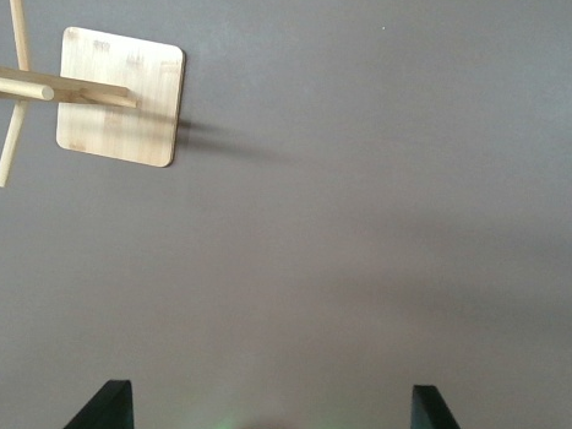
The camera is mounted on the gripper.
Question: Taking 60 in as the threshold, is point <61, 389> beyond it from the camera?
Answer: No

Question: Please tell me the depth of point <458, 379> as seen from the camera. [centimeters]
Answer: 70.2

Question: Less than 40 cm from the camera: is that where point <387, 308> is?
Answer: No

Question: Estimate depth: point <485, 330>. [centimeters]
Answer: 68.5

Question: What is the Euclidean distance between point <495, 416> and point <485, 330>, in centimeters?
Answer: 14.7

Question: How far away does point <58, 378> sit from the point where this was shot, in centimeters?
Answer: 74.5

